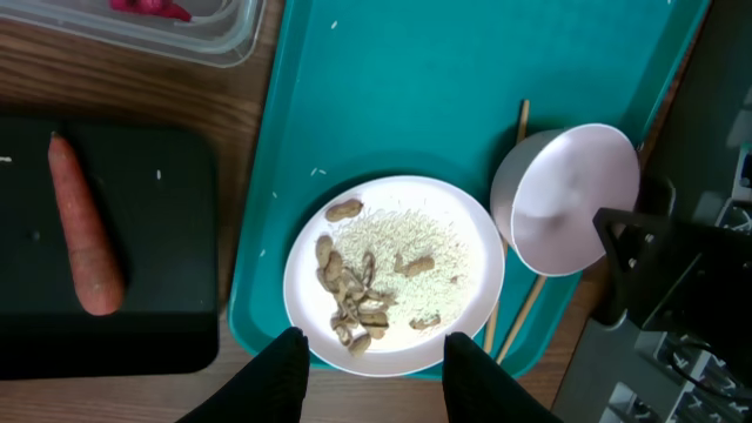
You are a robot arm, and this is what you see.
<question>sideways move needed to align with the carrot @ 95,269? Answer in a sentence.</question>
<answer>The off-center distance of the carrot @ 95,269 from the gripper centerline is 194 millimeters to the left.</answer>
<question>gripper pushed 300 millimeters where it points... still short of the carrot @ 95,269?</question>
<answer>No</answer>
<question>The white plate @ 401,193, left or right of the fingertips, and how much? Answer in a sentence.</question>
<answer>The lateral shift required before the jaws line up with the white plate @ 401,193 is 20 millimeters to the right.</answer>
<question>how much further forward from the fingertips to the white plate @ 401,193
Answer in a sentence.</question>
<answer>Counting only the direction the gripper points, the white plate @ 401,193 is ahead of the jaw tips by 210 millimeters.</answer>
